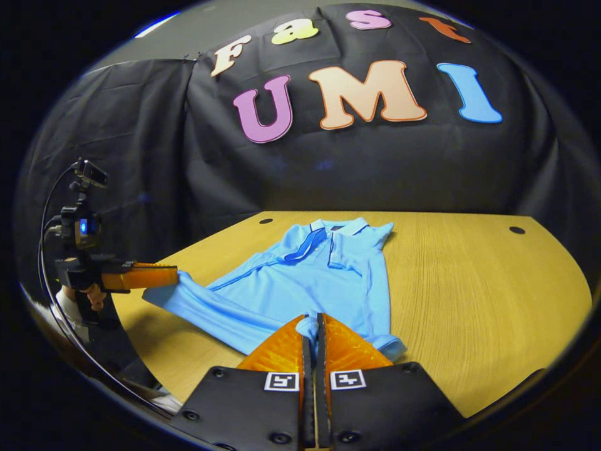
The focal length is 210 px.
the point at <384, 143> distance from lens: 563 millimeters
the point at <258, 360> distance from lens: 78 millimeters
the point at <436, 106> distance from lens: 424 millimeters
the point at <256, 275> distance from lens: 363 millimeters
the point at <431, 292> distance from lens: 240 millimeters
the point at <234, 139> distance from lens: 769 millimeters
